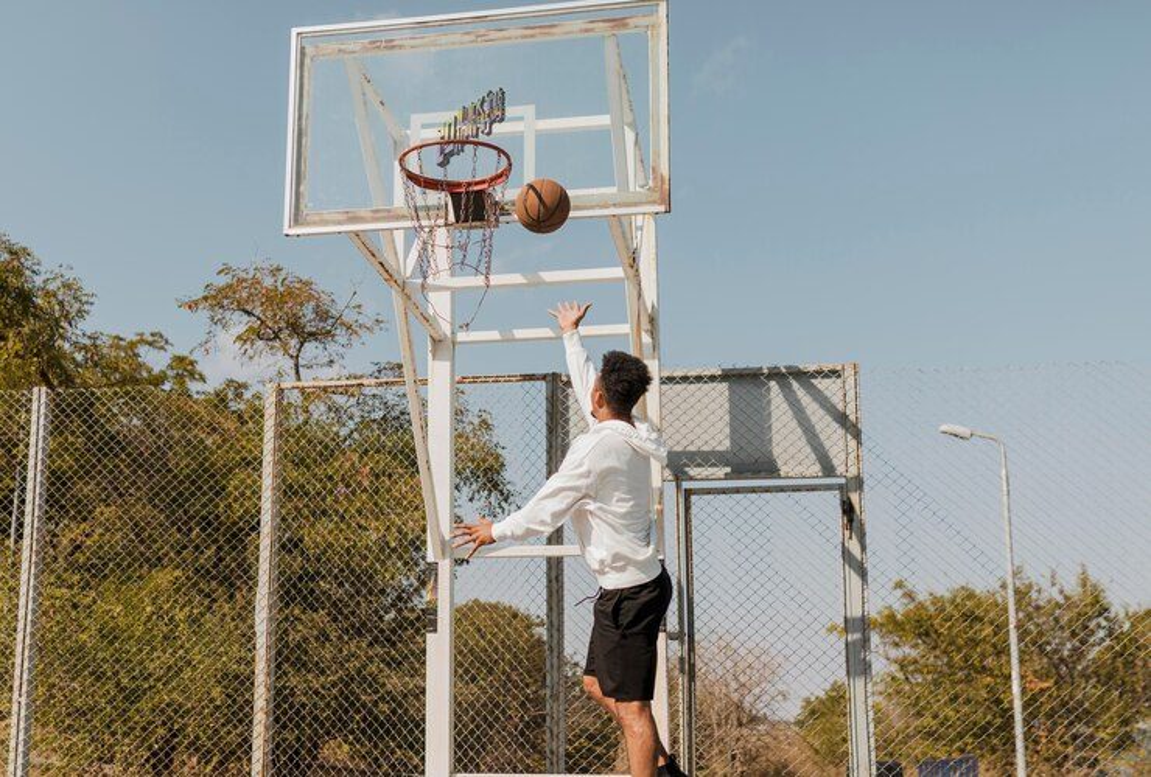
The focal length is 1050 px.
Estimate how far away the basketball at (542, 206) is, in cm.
460.9
